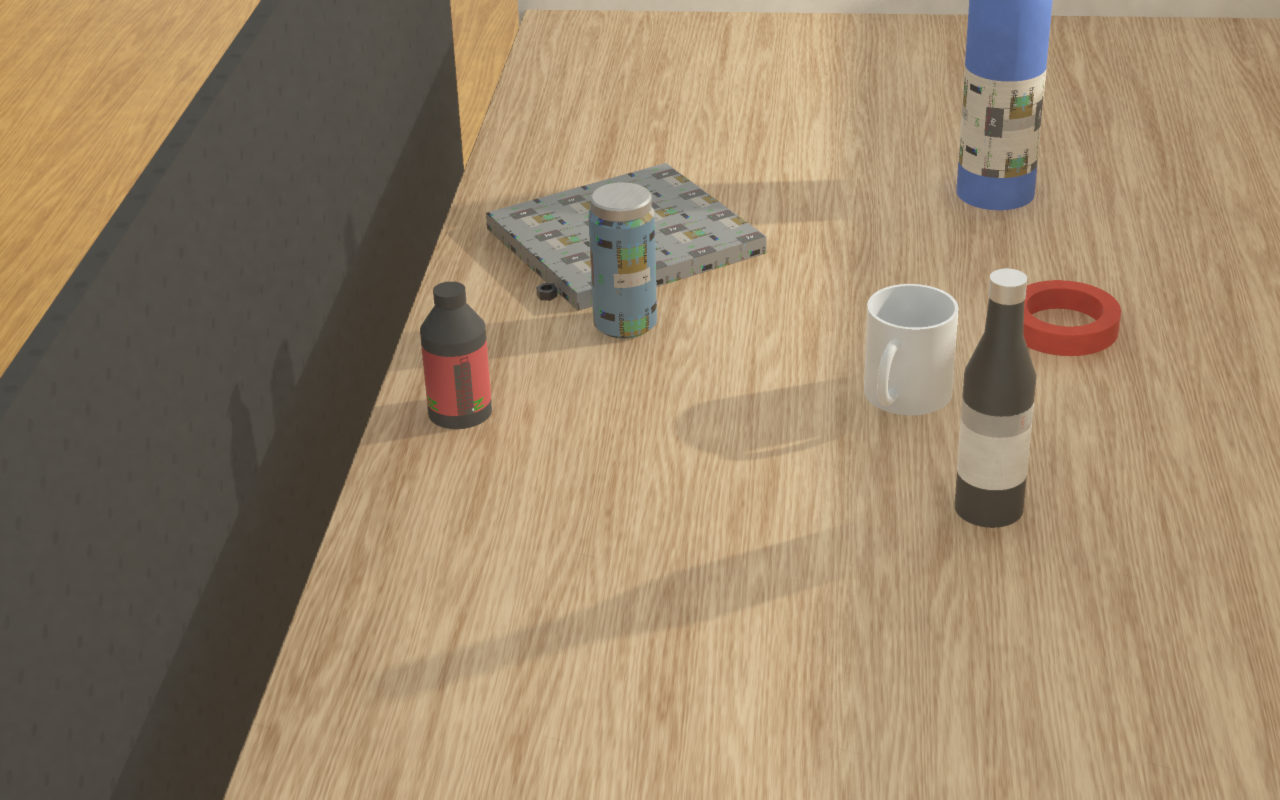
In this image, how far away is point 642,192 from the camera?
6.361ft

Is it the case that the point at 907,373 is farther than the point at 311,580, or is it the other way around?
the point at 907,373

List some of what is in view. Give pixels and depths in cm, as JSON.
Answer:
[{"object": "box", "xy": [680, 232], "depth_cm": 213.4}]

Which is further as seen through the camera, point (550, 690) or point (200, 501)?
point (200, 501)

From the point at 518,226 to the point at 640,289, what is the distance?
249mm

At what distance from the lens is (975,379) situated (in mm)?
1644

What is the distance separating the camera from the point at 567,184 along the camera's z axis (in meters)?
2.287

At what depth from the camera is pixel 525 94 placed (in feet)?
8.215

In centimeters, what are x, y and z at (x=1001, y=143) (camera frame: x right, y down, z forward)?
(39.6, -28.1, 216.1)

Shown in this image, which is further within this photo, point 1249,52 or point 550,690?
point 1249,52

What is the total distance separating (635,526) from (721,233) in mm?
507

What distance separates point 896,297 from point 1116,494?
0.288 m

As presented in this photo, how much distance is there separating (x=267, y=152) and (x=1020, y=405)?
2.502 ft

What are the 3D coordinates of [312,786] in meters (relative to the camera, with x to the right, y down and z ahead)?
(-0.243, 0.286, 1.462)

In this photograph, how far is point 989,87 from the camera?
2.131 metres

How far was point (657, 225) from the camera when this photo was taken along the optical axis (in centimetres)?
214.9

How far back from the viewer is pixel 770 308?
203.5cm

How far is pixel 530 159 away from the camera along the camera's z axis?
234.5cm
